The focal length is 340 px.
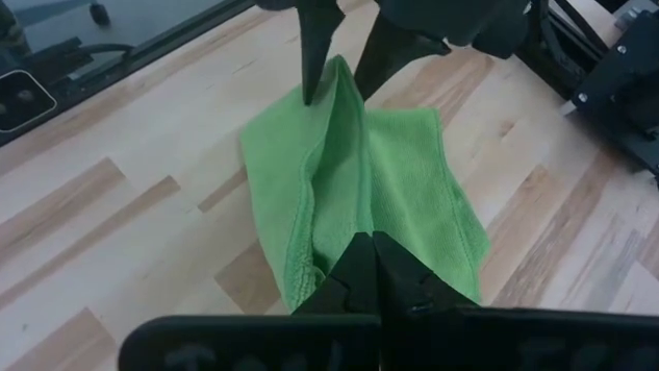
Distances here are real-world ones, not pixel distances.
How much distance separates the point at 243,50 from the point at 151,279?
0.726 ft

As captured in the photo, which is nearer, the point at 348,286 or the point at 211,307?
the point at 348,286

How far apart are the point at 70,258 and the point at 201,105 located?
15.5 centimetres

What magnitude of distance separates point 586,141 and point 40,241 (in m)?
0.520

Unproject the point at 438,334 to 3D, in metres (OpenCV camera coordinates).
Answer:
(0.017, 0.023, 0.051)

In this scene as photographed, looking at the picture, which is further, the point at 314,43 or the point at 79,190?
the point at 79,190

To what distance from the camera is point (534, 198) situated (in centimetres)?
33.2

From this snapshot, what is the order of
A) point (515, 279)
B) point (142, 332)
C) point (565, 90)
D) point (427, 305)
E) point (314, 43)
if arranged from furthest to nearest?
1. point (565, 90)
2. point (515, 279)
3. point (314, 43)
4. point (427, 305)
5. point (142, 332)

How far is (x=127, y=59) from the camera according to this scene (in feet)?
0.992

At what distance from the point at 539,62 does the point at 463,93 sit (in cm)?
10.7

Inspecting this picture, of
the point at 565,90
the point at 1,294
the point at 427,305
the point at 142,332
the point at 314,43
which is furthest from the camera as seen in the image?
the point at 565,90

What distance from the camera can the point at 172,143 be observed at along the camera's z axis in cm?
28.5

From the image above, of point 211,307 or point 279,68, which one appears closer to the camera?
point 211,307

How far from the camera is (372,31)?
9.00 inches

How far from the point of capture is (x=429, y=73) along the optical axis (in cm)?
36.1

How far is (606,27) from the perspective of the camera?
0.435 meters

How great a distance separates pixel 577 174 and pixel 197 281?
38.5cm

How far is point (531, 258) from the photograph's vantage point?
1.015ft

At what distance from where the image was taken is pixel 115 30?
309 millimetres

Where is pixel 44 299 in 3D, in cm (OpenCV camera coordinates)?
(-19.7, 7.9, 23.2)

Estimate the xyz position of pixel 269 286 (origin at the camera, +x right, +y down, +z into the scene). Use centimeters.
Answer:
(-4.7, 7.8, 26.1)

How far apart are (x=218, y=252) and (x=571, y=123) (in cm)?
39.5

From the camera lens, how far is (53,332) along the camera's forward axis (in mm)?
227
